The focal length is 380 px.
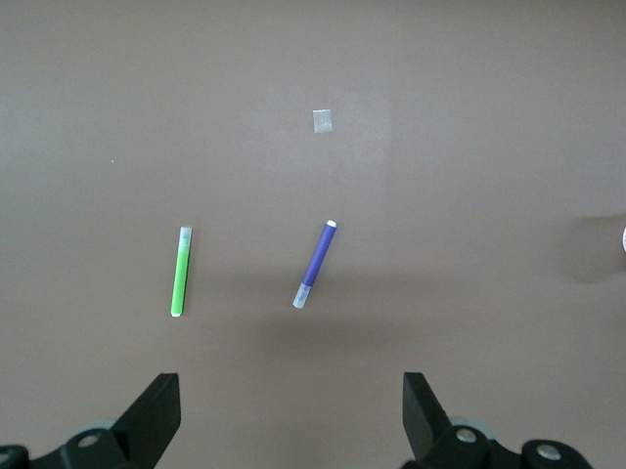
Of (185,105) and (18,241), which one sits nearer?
(185,105)

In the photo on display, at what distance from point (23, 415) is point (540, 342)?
78.7 centimetres

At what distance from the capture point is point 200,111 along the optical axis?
522 millimetres

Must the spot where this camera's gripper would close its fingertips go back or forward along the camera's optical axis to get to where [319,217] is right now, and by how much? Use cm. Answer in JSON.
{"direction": "forward", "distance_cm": 36.6}

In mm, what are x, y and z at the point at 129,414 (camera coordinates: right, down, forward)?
(-59, 55, 118)

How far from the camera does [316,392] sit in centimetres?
55.9

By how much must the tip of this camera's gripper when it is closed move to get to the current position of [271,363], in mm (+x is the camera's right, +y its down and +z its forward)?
(-55, 122, 394)

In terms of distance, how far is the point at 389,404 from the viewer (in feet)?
1.821

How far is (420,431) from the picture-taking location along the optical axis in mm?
125

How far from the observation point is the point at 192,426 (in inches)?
22.64

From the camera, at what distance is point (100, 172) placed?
0.539 metres

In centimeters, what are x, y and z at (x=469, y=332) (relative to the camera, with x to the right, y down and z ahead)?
(21.9, 13.4, 53.7)

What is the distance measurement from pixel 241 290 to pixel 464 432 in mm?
469

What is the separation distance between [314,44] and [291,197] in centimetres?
20.7

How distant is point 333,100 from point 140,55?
27.3 cm

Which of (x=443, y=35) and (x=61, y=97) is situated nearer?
(x=443, y=35)

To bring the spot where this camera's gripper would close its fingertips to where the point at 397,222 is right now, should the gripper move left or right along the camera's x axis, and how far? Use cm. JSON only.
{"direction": "right", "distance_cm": 12.3}

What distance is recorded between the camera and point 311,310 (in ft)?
1.790

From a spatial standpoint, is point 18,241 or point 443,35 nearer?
point 443,35

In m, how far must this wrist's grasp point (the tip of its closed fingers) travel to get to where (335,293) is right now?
0.379

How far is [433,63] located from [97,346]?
0.631m

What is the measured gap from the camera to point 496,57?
19.47 inches

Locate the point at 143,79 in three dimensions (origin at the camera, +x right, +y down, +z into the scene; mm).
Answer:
(-239, -221, 521)

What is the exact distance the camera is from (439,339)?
541mm

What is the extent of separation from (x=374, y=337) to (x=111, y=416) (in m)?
0.423
